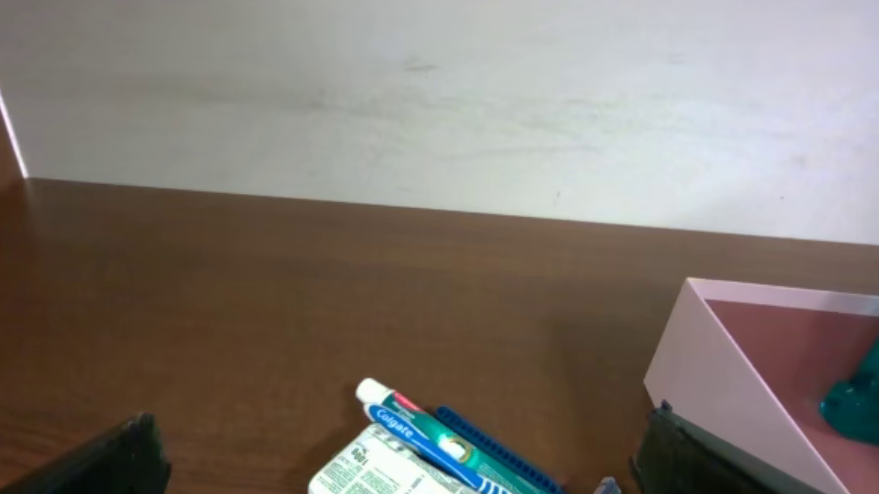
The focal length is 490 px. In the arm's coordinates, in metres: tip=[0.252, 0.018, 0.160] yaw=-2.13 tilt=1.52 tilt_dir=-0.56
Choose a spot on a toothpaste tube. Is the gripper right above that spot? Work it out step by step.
Toothpaste tube: pixel (496, 479)
Where the gripper would land: below the image
Gap right in the image ≈ 0.059 m
Gap up in the image ≈ 0.110 m
Image right, in the arm's axes = (cos(yaw), sin(yaw)) = (cos(-2.13), sin(-2.13)) = (-0.531, -0.848)
Image up, in the arm's axes = (-sin(yaw), cos(yaw)) = (0.848, -0.531)
Move = gap right * image right + gap up * image up = 0.059 * (-0.531, -0.848) + 0.110 * (0.848, -0.531) = (0.062, -0.108) m
Goal = tip + move = (0.252, 0.018) + (0.062, -0.108) = (0.314, -0.090) m
Length of the move = sqrt(0.062^2 + (-0.108)^2) = 0.125 m
Lined up (within 0.02 m)? 0.125 >= 0.02, so no
